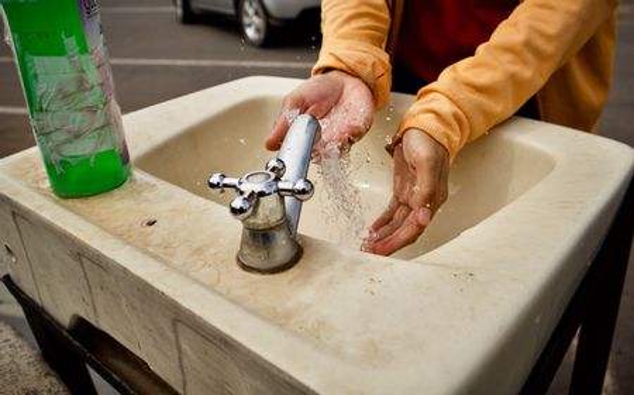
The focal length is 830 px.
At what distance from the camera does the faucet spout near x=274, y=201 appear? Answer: The estimated depth of the faucet spout near x=274, y=201 from the camera is 0.746 m.
